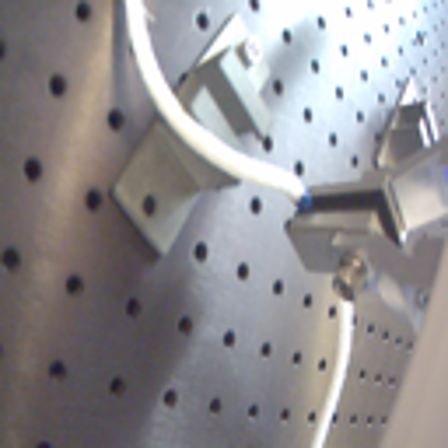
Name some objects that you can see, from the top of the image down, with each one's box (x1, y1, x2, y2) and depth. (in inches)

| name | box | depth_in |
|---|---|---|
| gray metal bracket | [112, 18, 270, 256] | 5.6 |
| metal connector block | [378, 80, 441, 168] | 9.2 |

